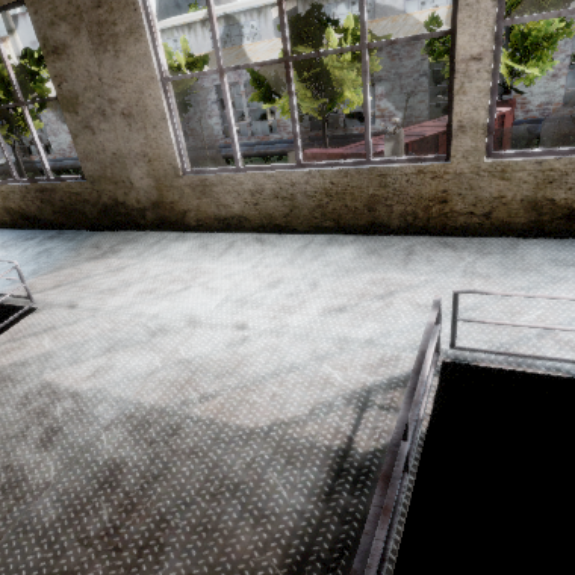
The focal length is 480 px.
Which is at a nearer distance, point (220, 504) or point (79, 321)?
point (220, 504)

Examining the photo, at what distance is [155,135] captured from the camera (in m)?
7.13

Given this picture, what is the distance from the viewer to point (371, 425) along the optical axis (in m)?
3.67

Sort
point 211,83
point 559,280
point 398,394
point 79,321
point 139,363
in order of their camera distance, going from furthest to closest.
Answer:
1. point 211,83
2. point 79,321
3. point 559,280
4. point 139,363
5. point 398,394

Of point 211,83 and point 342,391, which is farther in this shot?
point 211,83

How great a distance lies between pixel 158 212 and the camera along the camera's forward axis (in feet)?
25.7

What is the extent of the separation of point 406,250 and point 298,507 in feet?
12.6

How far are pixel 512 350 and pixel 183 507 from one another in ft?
9.70

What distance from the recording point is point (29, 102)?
7767 millimetres

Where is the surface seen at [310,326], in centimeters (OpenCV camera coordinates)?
(22, 40, 496)

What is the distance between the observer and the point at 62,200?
8.50m

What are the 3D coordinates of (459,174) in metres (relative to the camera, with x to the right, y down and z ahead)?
(1.94, -1.27, 5.94)

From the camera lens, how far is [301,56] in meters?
5.98

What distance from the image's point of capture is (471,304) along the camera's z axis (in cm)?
494

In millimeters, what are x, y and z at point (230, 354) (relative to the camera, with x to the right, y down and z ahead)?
(-570, 670, 4681)

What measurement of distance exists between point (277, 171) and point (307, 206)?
24.6 inches

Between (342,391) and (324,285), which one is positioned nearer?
(342,391)

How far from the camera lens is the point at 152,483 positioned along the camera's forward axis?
3376 mm

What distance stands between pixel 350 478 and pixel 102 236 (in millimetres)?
6562

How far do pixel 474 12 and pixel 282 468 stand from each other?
185 inches

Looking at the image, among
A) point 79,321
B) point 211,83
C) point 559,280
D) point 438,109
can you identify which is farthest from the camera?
point 438,109

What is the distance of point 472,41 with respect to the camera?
5.28 metres

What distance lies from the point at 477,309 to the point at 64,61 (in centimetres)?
661
